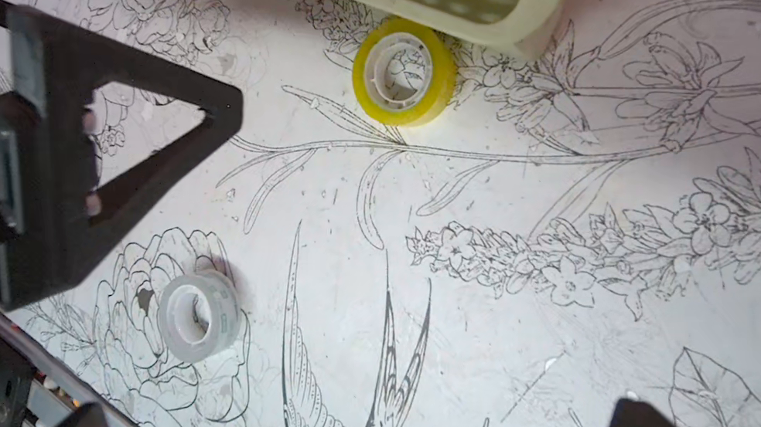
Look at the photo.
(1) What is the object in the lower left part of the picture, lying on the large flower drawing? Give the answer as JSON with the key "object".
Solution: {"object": "whitish roll of tape"}
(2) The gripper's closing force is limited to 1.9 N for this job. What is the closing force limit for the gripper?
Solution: The gripper's closing force limit is 1.9 N.
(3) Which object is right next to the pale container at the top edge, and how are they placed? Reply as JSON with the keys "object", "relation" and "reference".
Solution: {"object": "yellow roll of tape", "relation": "next to", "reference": "pale container"}
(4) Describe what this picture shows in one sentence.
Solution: A black gripper part reaches in over a white surface decorated with line drawings of flowers and plants, where two rolls of tape and part of a pale yellow-green container can be seen.
(5) Would a ruler show the small colourless roll seen at <199, 315> as wider than 3cm? Write 1 for yes and 0 for no.
Solution: 1
